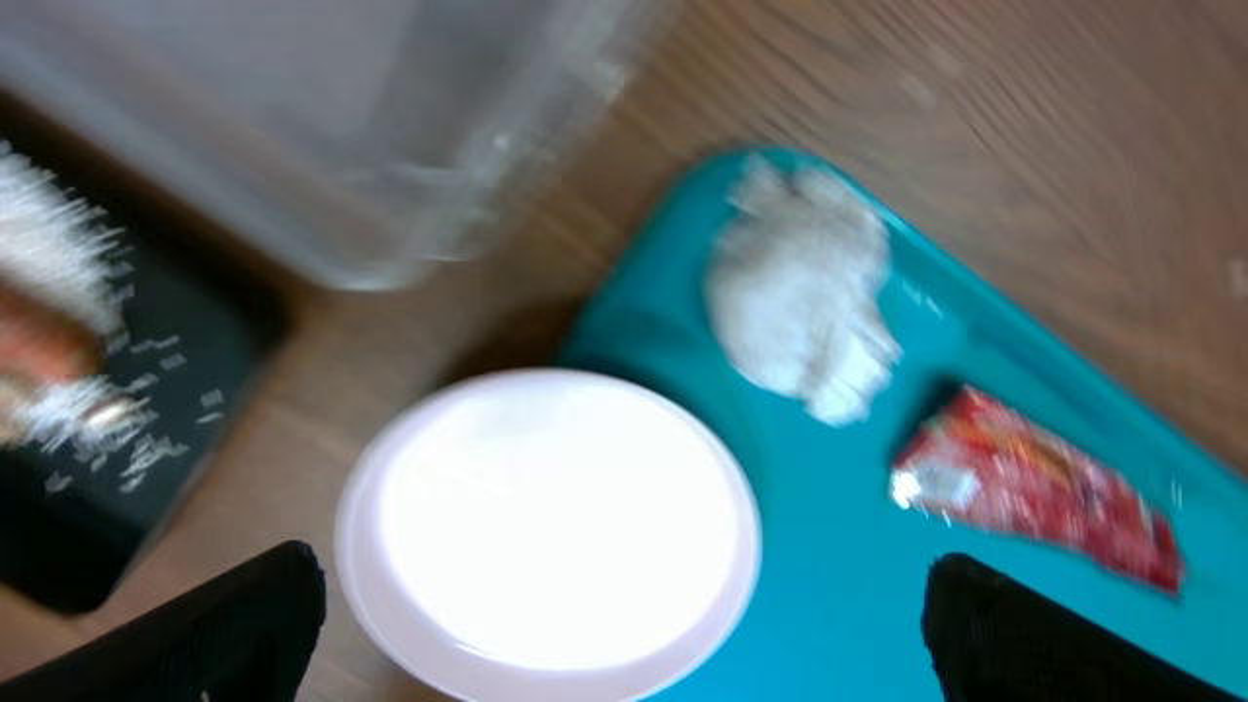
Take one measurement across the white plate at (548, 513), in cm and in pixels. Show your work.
True span ≈ 18.5 cm
Edges: (338, 536), (759, 536)
Span in pixels = 759 − 338 = 421 px
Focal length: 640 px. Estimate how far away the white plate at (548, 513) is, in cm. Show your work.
Depth = focal length × true span / span in pixels = 640 × 18.5 / 421 = 28.1 cm
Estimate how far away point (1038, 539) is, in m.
0.301
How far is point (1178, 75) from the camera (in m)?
0.254
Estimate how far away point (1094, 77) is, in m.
0.255
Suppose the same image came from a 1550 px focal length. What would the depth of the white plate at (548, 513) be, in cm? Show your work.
Depth = focal length × true span / span in pixels = 1550 × 18.5 / 421 = 68.1 cm
